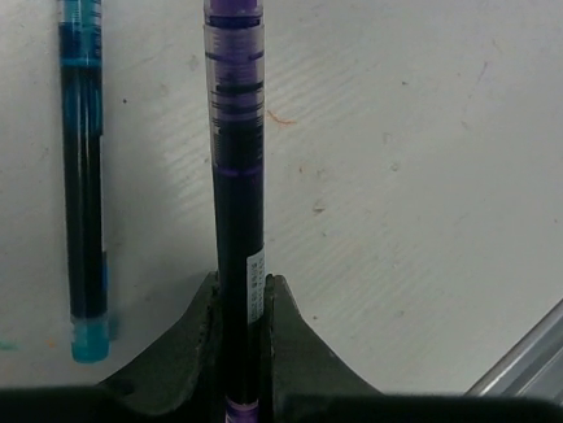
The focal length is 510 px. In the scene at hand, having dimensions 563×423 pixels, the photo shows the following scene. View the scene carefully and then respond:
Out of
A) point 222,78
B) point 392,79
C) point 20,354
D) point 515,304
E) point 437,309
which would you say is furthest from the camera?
point 515,304

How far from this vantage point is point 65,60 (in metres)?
0.117

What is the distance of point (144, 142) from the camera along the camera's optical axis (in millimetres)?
135

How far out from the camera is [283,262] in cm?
16.3

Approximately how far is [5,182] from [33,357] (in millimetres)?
48

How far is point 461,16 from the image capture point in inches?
6.74

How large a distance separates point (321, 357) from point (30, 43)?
98 mm

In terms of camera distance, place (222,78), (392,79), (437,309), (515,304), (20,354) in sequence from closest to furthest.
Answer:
(222,78) < (20,354) < (392,79) < (437,309) < (515,304)

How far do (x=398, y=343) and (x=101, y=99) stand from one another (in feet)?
0.448

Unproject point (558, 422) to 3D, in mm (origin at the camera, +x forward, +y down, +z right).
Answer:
(34, 14, 18)

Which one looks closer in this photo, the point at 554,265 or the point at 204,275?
the point at 204,275

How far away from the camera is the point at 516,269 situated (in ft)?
0.701

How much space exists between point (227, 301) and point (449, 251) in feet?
0.378

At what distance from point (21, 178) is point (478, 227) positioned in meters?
0.160

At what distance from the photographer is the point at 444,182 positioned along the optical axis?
185 millimetres

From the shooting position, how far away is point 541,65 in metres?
0.193

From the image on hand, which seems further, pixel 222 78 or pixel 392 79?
pixel 392 79

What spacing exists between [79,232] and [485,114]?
0.146 metres

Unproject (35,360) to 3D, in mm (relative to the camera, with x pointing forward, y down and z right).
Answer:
(136, 40, -66)

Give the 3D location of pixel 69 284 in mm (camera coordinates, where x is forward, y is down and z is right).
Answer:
(135, 19, -56)

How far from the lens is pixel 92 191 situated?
0.126 meters

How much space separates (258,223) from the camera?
3.92 inches

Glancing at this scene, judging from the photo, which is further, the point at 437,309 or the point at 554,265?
the point at 554,265
